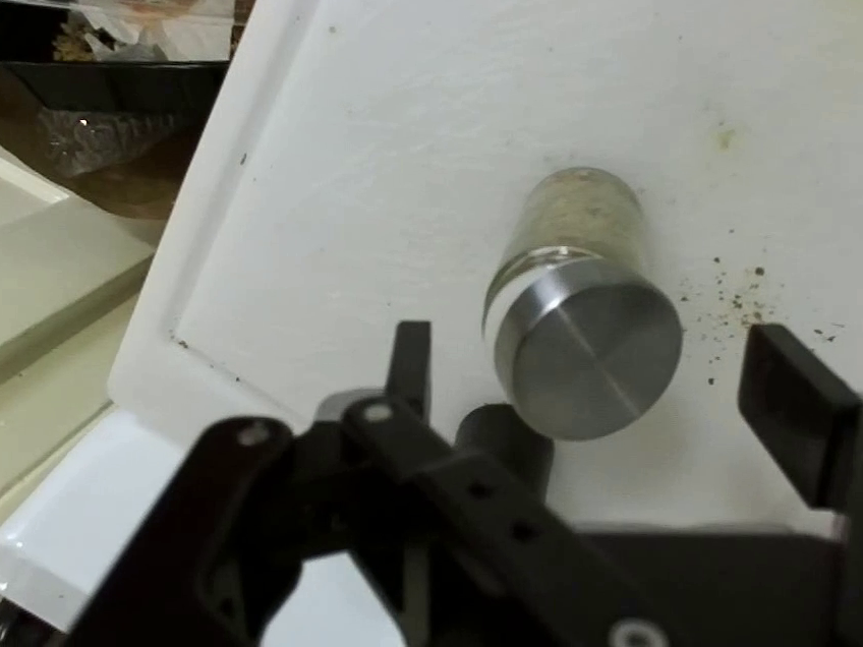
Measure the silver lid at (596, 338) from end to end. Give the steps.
True size ~ 4.3 cm
Opposite edges: (521, 414), (652, 283)
Size in pixels = sqrt((652 - 521)**2 + (414 - 283)**2) = 185 px
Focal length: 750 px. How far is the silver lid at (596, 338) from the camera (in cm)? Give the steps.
Depth = focal length * true size / size in pixels = 750 * 4.3 / 185 = 17.4 cm
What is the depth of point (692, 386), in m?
0.278
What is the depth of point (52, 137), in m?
0.486
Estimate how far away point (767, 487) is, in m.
0.290
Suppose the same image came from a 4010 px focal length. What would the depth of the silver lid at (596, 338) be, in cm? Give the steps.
Depth = focal length * true size / size in pixels = 4010 * 4.3 / 185 = 93.2 cm
